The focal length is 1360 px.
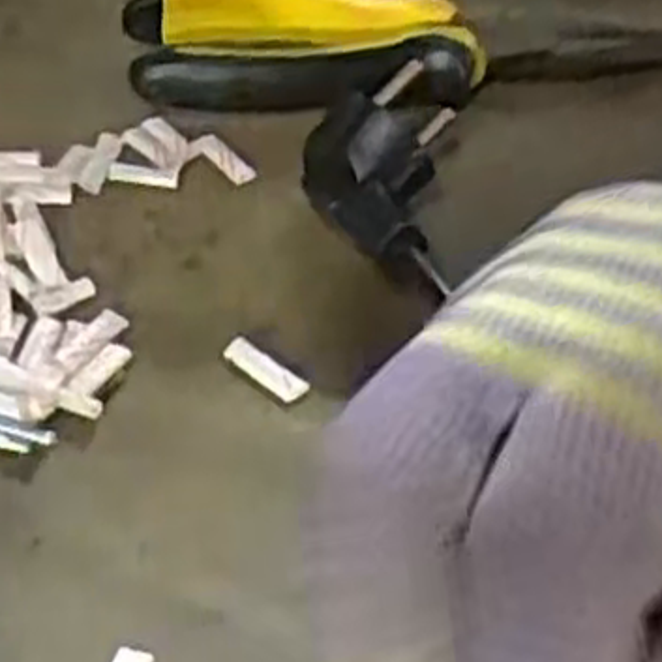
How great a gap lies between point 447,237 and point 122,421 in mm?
123

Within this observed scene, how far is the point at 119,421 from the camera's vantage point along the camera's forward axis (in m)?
0.324

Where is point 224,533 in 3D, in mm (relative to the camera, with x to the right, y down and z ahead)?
(-23, 44, 302)

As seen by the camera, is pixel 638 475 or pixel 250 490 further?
pixel 250 490

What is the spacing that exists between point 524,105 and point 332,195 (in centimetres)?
9.7

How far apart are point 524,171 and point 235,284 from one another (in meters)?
0.109

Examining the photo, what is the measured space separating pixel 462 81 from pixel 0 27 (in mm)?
149

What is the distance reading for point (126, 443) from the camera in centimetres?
32.0

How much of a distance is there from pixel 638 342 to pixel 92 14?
0.326 m

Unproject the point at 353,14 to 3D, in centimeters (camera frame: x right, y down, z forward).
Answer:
(0.7, -10.2, 43.1)

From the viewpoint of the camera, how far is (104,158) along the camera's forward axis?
0.387 meters

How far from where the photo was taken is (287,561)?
296 millimetres

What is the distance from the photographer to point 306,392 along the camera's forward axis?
33.1 cm

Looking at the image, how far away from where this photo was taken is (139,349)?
340 mm

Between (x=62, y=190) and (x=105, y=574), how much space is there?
125 millimetres

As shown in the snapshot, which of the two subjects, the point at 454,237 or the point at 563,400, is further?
the point at 454,237

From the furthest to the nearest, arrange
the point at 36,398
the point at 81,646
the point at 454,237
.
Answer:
1. the point at 454,237
2. the point at 36,398
3. the point at 81,646

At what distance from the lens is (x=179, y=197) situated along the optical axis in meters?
0.382

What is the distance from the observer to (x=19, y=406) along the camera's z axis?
320 millimetres

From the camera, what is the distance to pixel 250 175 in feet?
1.269

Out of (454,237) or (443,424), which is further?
(454,237)

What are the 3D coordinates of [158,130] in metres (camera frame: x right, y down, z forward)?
(-0.050, -0.059, 0.396)

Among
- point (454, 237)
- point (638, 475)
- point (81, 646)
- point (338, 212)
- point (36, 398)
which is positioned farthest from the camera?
point (454, 237)
